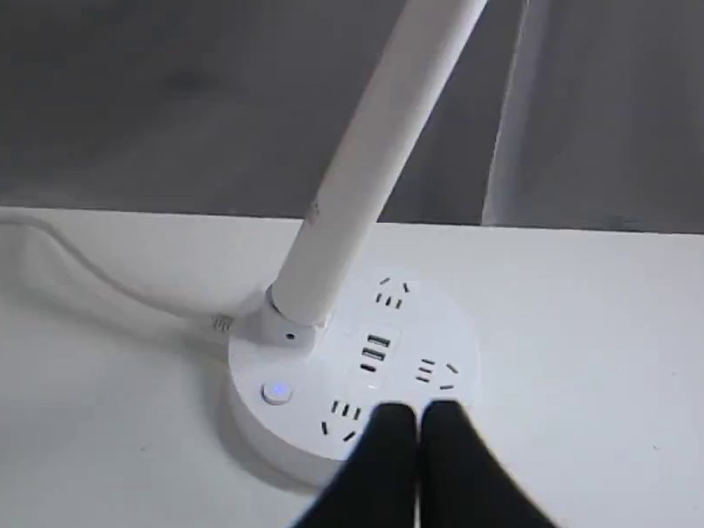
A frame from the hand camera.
**Question:** Align with the fan at (376, 168): left or right?
**Answer:** left

**Question:** Along the approach direction, how far must the gripper still advance to reach the fan at (376, 168), in cm?
**Answer:** around 20.4 cm

